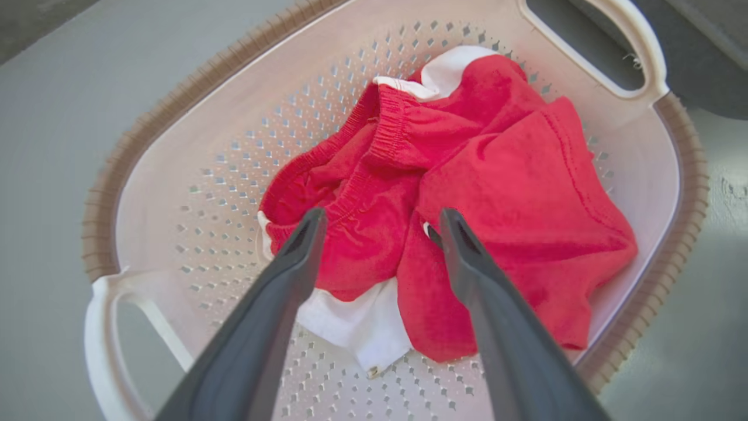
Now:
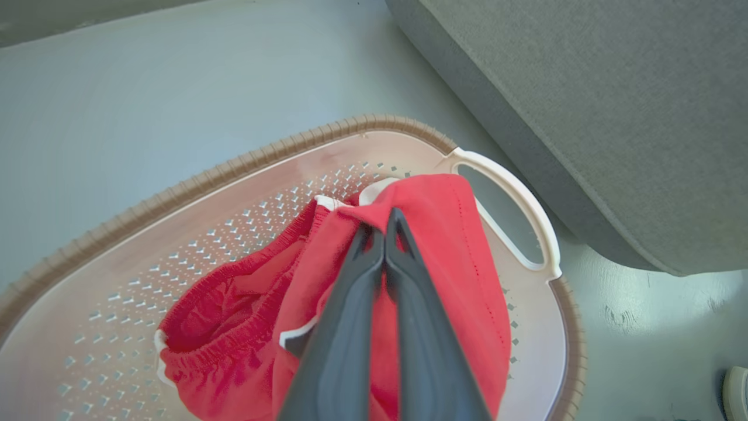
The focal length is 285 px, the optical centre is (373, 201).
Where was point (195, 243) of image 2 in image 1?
[266, 123]
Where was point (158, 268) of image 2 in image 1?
[239, 147]
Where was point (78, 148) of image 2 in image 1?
[154, 85]
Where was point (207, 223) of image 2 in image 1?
[270, 98]
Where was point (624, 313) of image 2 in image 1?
[745, 186]
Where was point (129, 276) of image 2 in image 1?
[215, 152]
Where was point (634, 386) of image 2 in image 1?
out of view
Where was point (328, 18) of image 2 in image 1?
out of view
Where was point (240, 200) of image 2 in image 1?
[296, 72]
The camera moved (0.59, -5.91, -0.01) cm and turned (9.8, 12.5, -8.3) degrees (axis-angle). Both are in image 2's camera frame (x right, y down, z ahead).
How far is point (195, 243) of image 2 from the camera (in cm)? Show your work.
In image 1: (266, 123)
Lens distortion: small
With the camera's turn undone = (266, 123) rotated by (-9.8, -12.5, 8.3) degrees = (204, 148)
Parallax in y = 148 - 243 = -95 px
Pixels from centre = 148 - 201 = -53 px
Depth = (focal length * move down - pixels from centre * move ahead) / parallax = (285 * (-5.91) - (-53) * (-0.01)) / (-95) = (-1684.35 - 0.53) / (-95) = -1684.88 / (-95) = 17.7 cm
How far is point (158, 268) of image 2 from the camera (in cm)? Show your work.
In image 1: (239, 147)
Lens distortion: small
With the camera's turn undone = (239, 147) rotated by (-9.8, -12.5, 8.3) degrees = (165, 167)
Parallax in y = 167 - 268 = -101 px
Pixels from centre = 167 - 201 = -34 px
Depth = (focal length * move down - pixels from centre * move ahead) / parallax = (285 * (-5.91) - (-34) * (-0.01)) / (-101) = (-1684.35 - 0.34) / (-101) = -1684.69 / (-101) = 16.7 cm
